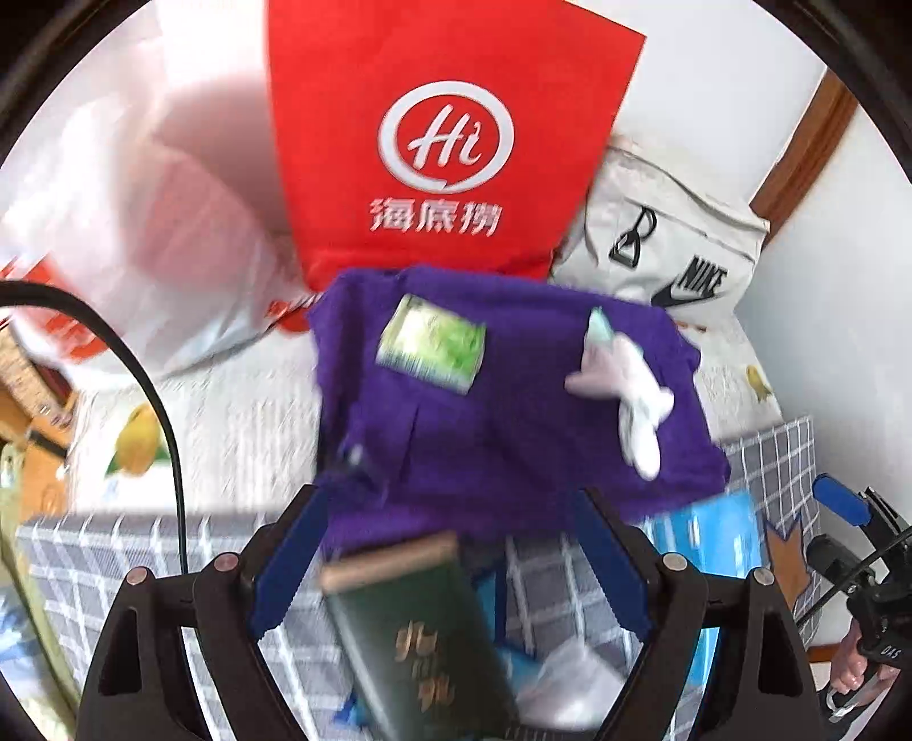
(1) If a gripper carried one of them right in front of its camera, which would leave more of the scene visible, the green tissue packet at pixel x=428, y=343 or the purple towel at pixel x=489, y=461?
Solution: the green tissue packet
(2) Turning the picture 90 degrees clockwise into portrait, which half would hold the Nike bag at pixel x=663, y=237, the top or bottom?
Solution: bottom
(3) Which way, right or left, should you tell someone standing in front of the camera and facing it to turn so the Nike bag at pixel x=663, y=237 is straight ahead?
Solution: left
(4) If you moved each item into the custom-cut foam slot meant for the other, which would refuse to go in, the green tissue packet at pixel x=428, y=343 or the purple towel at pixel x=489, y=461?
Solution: the purple towel
